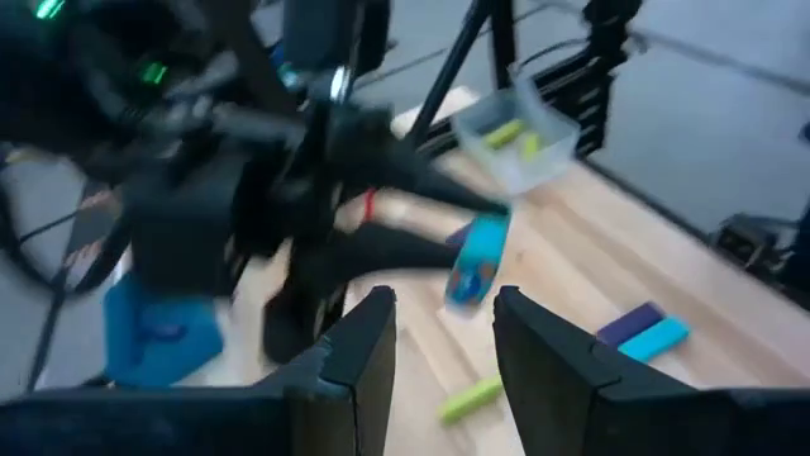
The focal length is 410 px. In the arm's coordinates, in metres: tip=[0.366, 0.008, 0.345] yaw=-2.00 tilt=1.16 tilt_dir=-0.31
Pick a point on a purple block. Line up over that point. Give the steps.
Purple block: at (646, 316)
Going straight down, the gripper lands: below the image
Error right in the image ≈ 0.162 m
Error up in the image ≈ 0.189 m
Image right, in the arm's axes = (cos(yaw), sin(yaw)) = (cos(-2.00), sin(-2.00)) = (-0.416, -0.909)
Image up, in the arm's axes = (-sin(yaw), cos(yaw)) = (0.909, -0.416)
Move = error right × image right + error up × image up = 0.162 × (-0.416, -0.909) + 0.189 × (0.909, -0.416) = (0.104, -0.226) m
Goal = tip + move = (0.366, 0.008) + (0.104, -0.226) = (0.470, -0.218) m
Length of the move = √(0.104² + (-0.226)²) = 0.249 m
Lined up before moving (within 0.02 m)? 0.249 ≥ 0.02, so no
